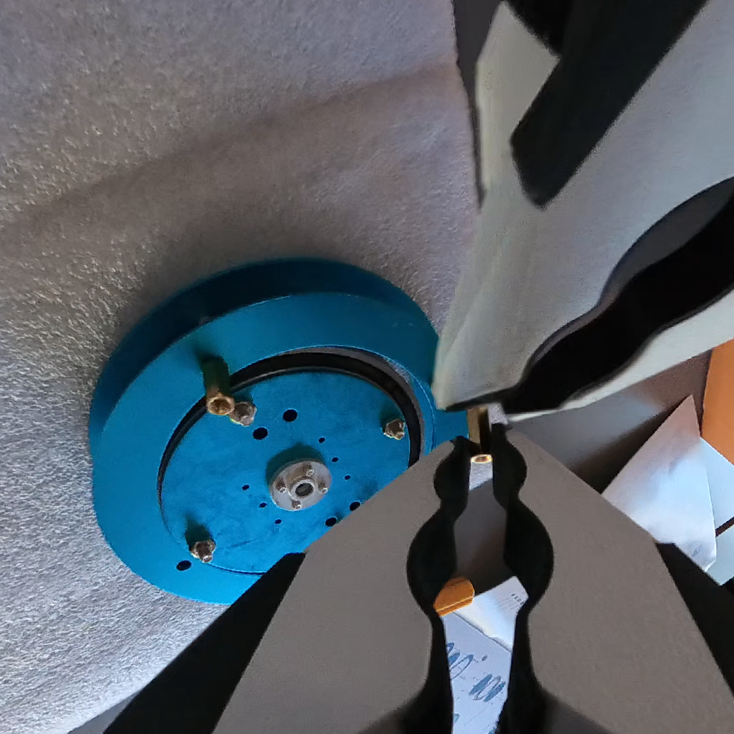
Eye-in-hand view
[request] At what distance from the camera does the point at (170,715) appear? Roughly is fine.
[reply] Estimated at 7 cm.
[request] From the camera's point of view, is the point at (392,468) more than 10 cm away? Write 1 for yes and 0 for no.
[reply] 1
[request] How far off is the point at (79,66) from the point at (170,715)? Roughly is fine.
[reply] 13 cm
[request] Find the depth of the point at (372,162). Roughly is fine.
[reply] 18 cm.
